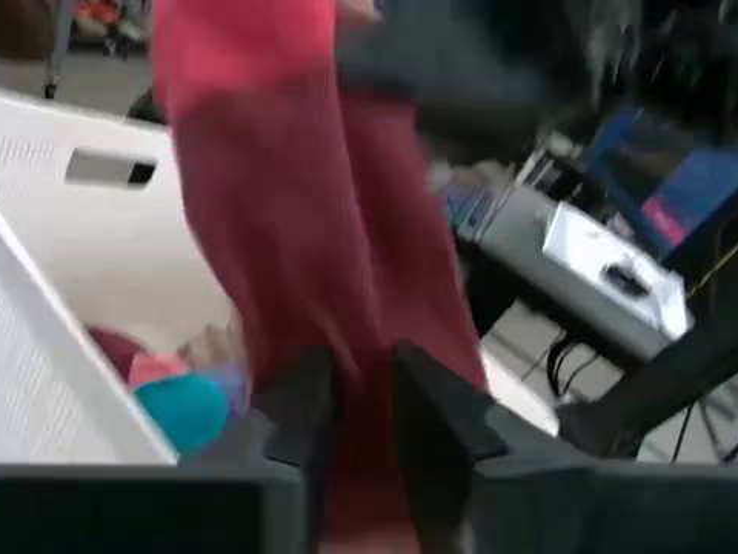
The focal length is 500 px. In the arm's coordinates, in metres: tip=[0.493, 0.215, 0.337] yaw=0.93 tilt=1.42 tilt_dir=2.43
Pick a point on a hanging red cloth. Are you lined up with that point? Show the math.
Hanging red cloth: pixel (363, 383)
Going straight down, the gripper lands at: (354, 365)
Error right in the image: about -0.001 m
Error up in the image: about -0.011 m
Image right, in the arm's axes = (cos(yaw), sin(yaw)) = (cos(0.93), sin(0.93)) = (0.598, 0.802)
Image up, in the arm's axes = (-sin(yaw), cos(yaw)) = (-0.802, 0.598)
Move = error right * image right + error up * image up = -0.001 * (0.598, 0.802) + (-0.011) * (-0.802, 0.598) = (0.008, -0.007) m
Target = tip + move = (0.493, 0.215) + (0.008, -0.007) = (0.501, 0.208) m
Distance to move = sqrt(0.008^2 + (-0.007)^2) = 0.011 m
Lined up (within 0.02 m)? 0.011 < 0.02, so yes
